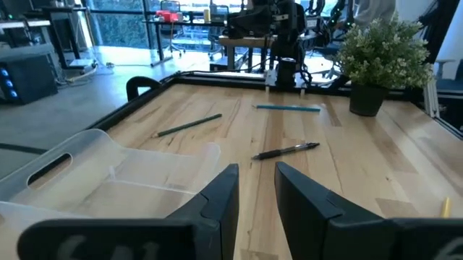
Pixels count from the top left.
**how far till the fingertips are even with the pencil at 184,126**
38.0 cm

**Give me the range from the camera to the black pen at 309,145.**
44.1 cm

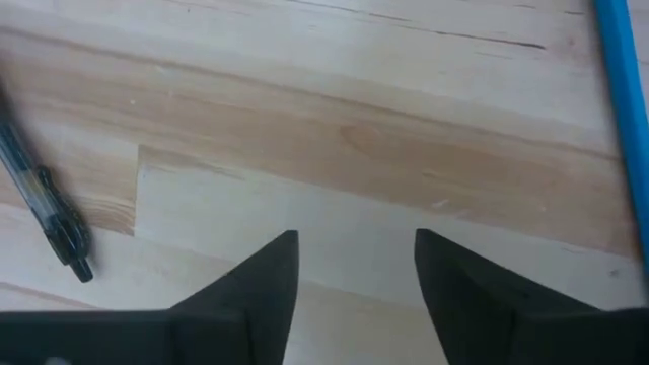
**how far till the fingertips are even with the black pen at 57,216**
3.4 cm

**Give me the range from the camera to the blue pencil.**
10.4 cm

